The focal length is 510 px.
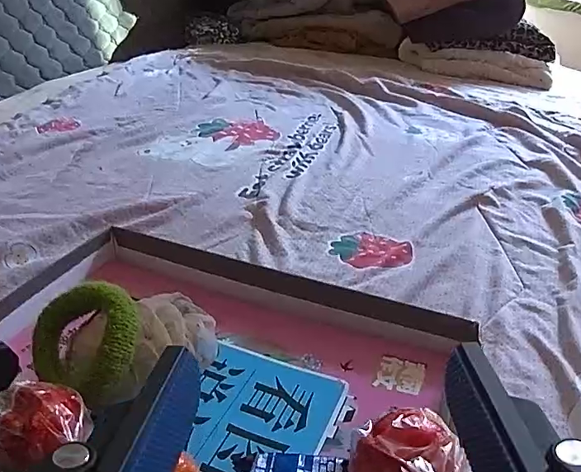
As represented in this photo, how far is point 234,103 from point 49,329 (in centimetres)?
54.9

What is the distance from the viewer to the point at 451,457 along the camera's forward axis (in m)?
0.186

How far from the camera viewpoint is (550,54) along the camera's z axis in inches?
42.80

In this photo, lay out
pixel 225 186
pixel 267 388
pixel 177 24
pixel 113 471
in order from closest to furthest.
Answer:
pixel 113 471, pixel 267 388, pixel 225 186, pixel 177 24

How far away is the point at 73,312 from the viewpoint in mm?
286

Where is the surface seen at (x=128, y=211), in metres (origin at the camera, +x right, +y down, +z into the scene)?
(-0.157, -0.023, 0.473)

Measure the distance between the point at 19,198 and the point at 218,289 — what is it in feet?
0.902

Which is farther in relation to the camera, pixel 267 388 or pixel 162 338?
pixel 267 388

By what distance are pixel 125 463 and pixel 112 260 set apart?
14.11 inches

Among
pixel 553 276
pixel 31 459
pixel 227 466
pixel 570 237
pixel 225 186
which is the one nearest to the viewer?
pixel 31 459

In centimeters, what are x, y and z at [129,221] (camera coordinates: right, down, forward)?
(-15.4, -1.3, 46.8)

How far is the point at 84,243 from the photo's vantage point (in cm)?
38.5

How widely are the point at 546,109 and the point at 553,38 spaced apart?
1.905 metres

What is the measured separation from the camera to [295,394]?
0.979 feet

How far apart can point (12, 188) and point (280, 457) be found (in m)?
0.448

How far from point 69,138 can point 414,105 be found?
1.739 feet

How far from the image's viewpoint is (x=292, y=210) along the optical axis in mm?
496

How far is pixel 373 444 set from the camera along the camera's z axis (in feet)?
0.631

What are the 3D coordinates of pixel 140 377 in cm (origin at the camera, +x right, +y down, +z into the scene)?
(-8.3, 7.8, 26.5)

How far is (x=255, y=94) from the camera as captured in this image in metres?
0.801

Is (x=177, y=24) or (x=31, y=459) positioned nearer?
(x=31, y=459)

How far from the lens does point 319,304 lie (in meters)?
0.359
